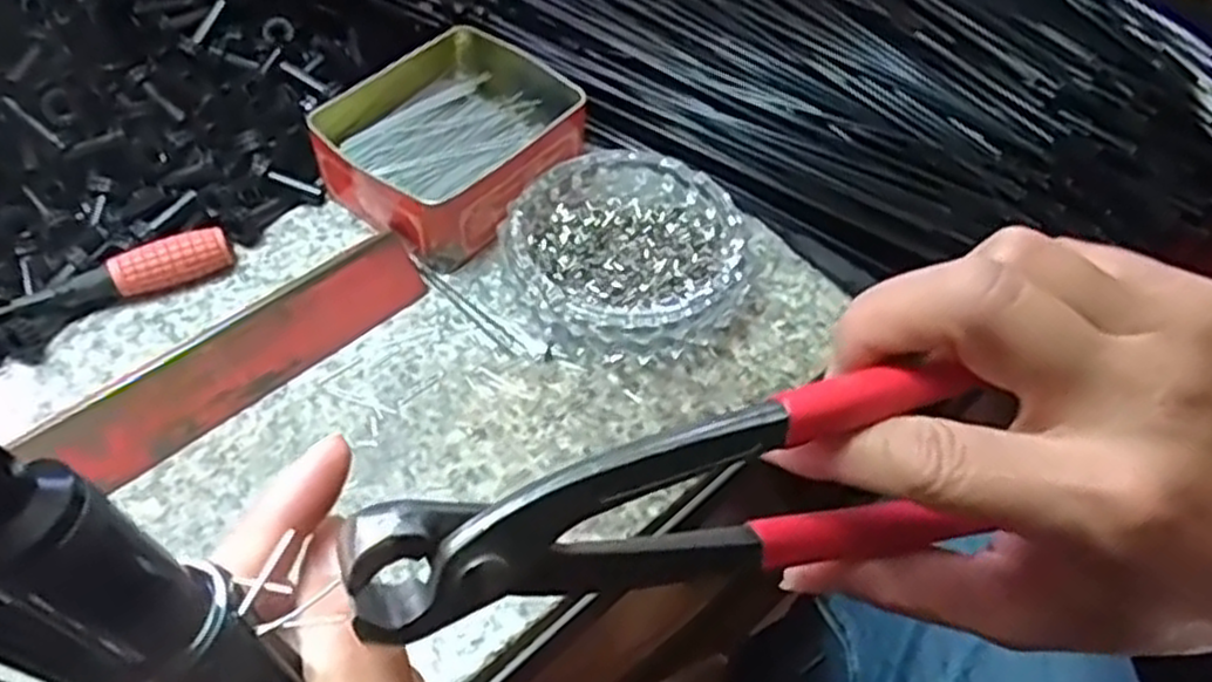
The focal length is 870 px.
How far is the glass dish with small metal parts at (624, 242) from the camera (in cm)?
44.2
